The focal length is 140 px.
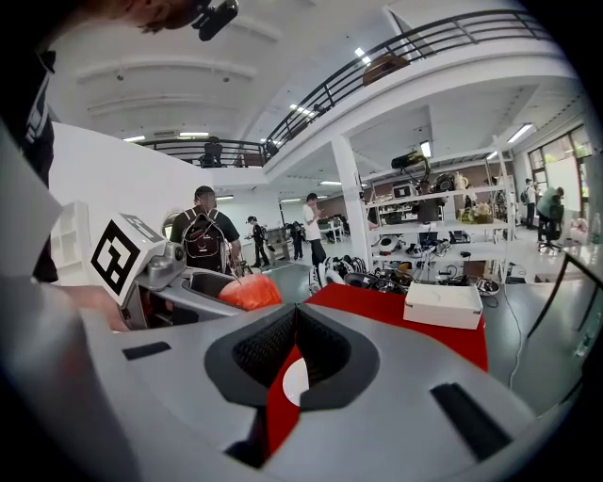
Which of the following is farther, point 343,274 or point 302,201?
point 302,201

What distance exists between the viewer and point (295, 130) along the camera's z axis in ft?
9.81

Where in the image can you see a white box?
(443, 306)

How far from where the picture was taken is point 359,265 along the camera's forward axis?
2.06m

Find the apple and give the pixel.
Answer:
(250, 293)

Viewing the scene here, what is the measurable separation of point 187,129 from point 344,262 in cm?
747.4

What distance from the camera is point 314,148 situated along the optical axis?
2.37 m

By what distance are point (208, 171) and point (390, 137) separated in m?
3.65

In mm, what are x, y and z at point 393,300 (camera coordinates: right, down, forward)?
(377, 261, 488)

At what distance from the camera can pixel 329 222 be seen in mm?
5866

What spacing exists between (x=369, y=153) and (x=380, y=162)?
3.172 feet

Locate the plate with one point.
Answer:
(294, 381)

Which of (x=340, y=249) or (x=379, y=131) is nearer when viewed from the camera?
(x=379, y=131)

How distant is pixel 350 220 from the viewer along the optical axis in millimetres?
2246

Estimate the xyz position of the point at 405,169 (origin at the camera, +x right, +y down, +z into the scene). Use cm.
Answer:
(132.7, -83.9, 145.5)

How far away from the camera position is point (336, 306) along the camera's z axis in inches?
22.21

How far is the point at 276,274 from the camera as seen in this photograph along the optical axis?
3348 mm

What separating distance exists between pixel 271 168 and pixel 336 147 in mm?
1919

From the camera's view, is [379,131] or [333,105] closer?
[333,105]

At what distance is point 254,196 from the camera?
4830 millimetres
